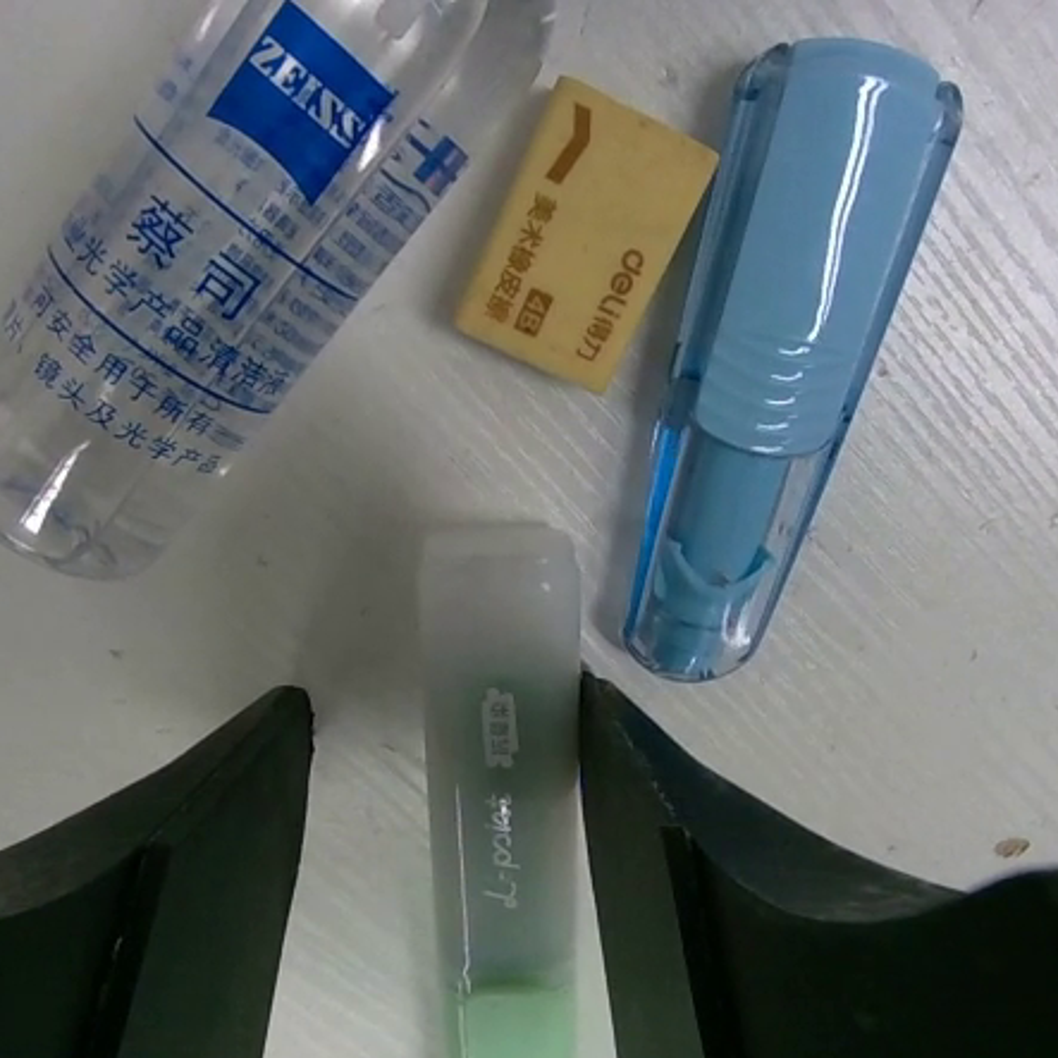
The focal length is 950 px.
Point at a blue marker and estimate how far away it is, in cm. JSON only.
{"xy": [784, 335], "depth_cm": 11.7}
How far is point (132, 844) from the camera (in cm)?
8.4
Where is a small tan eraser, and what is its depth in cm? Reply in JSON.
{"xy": [586, 228], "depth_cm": 11.4}
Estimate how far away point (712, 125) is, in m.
0.120
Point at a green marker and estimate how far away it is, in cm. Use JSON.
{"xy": [497, 815], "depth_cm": 14.5}
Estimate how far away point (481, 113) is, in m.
0.102
